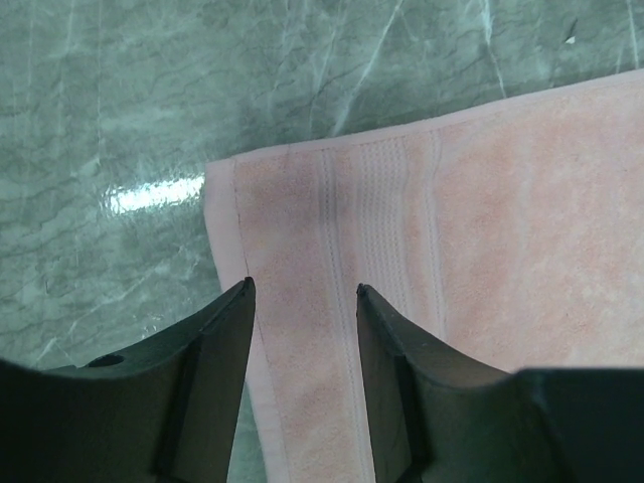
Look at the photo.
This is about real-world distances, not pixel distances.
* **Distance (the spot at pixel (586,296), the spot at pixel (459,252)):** 0.11m.
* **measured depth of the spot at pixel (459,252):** 0.26m.
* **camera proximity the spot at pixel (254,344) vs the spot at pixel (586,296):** The spot at pixel (254,344).
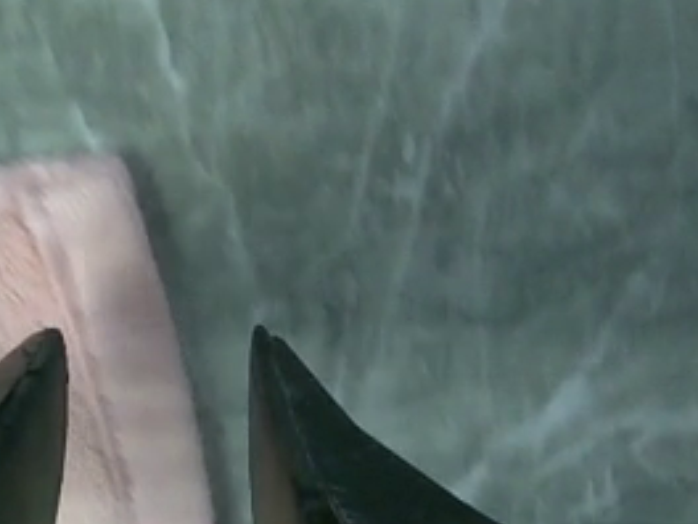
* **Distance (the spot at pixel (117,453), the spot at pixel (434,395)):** 0.05m.
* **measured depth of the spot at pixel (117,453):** 0.17m.
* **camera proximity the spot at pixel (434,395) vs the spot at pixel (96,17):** The spot at pixel (96,17).
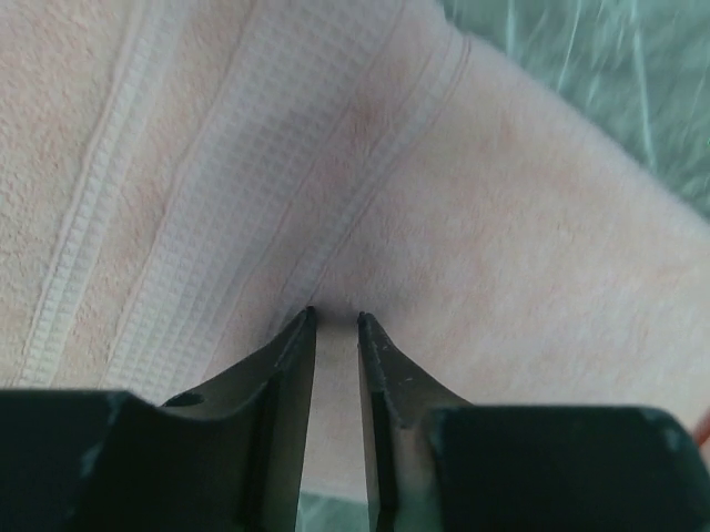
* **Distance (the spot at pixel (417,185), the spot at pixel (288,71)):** 0.05m.
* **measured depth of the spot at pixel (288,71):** 0.12m.
